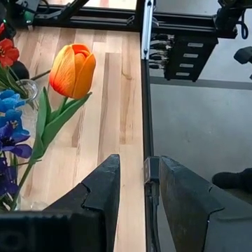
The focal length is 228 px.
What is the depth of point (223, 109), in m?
1.706
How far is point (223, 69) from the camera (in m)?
1.917
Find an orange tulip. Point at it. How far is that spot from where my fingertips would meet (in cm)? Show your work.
Where the fingertips would meet: pixel (142, 167), depth: about 11.0 cm
Orange tulip: pixel (72, 69), depth: about 17.2 cm
Forward = object depth - fingertip depth = 17.2 - 11.0 = 6.2 cm
Right of the fingertips: about -4.8 cm
Down from the fingertips: about -6.4 cm
Distance = sqrt(forward^2 + right^2 + down^2) = sqrt(6.2^2 + (-4.8)^2 + (-6.4)^2) = 10.1 cm
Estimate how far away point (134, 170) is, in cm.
46.3
